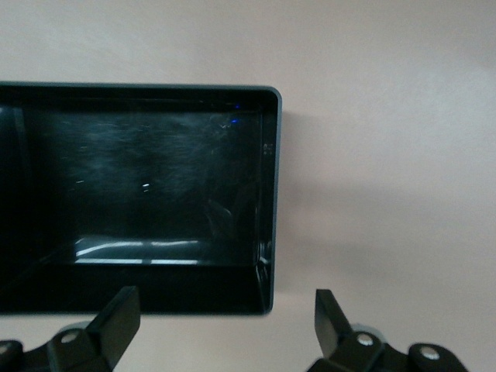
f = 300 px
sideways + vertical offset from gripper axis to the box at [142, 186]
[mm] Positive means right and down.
[-130, -33]

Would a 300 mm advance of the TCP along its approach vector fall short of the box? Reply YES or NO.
NO.

